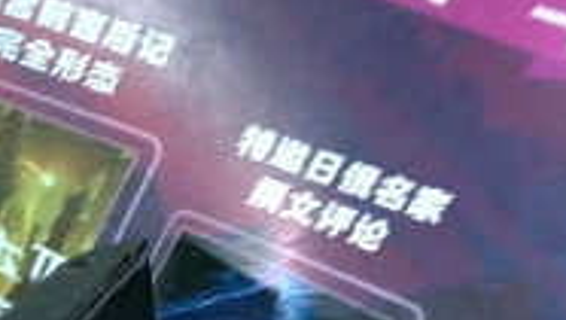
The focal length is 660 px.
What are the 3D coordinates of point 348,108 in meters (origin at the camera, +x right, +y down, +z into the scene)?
(0.009, -0.007, 0.089)

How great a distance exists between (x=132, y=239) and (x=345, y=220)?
3.0cm

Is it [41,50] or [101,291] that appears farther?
[41,50]

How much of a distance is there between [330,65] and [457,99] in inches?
0.92

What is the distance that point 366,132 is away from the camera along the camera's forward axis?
0.087 metres

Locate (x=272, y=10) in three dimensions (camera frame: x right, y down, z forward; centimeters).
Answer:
(-0.1, -2.2, 10.4)

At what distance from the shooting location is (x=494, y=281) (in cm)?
7.4

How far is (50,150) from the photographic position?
0.113m

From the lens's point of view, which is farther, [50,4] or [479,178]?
[50,4]

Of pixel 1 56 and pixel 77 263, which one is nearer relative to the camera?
pixel 77 263

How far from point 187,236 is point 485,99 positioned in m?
0.043

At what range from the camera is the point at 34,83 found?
11.6 centimetres

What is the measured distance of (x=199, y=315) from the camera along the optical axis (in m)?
0.093

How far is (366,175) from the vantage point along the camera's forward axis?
0.277 feet

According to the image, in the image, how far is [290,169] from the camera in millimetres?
89

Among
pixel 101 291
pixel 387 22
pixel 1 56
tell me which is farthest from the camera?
pixel 1 56

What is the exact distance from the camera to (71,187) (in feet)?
0.351

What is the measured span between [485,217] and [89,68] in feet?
0.228

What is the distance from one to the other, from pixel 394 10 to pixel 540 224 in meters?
0.040

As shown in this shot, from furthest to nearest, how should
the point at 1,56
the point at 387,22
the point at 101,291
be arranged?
the point at 1,56 > the point at 387,22 > the point at 101,291

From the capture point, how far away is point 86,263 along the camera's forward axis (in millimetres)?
83

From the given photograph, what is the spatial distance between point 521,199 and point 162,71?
0.197 feet

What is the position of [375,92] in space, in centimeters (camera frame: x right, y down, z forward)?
(1.3, -0.9, 8.9)
